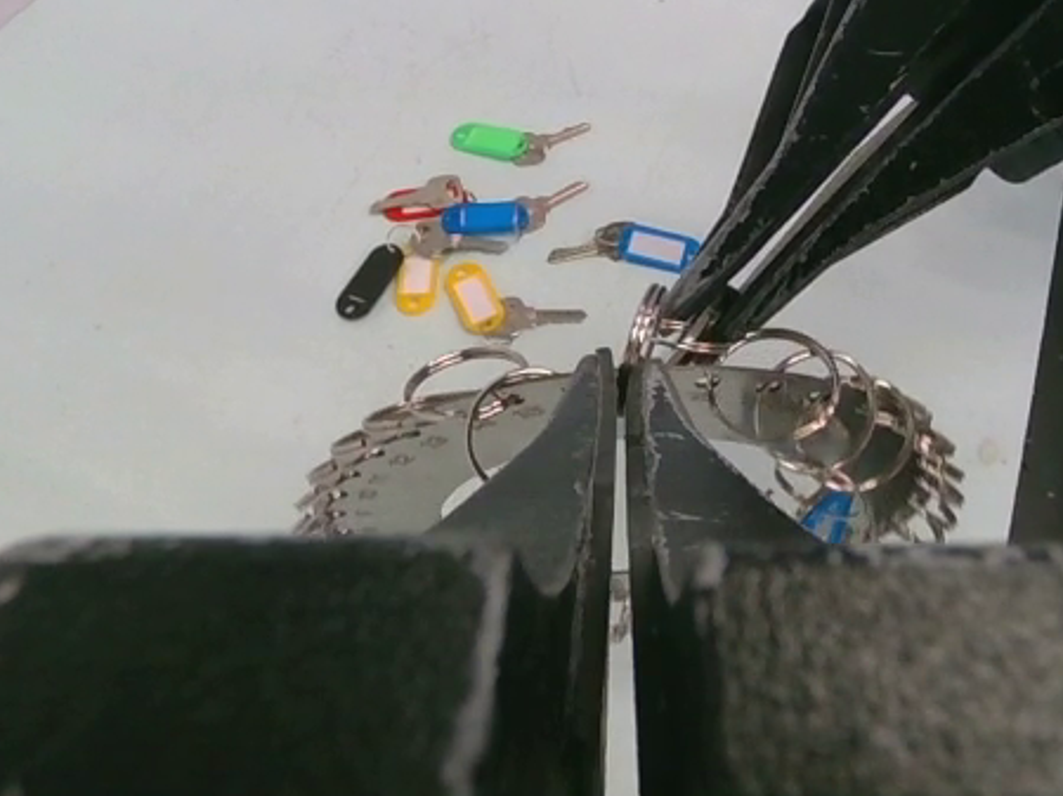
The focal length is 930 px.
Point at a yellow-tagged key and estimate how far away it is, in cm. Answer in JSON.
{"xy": [473, 296], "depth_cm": 49.1}
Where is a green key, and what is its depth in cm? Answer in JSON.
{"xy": [478, 140], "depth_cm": 55.8}
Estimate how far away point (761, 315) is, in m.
0.17
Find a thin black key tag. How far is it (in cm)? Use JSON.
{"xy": [374, 277], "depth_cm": 49.6}
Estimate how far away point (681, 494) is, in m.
0.09
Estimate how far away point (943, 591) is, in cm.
3.4
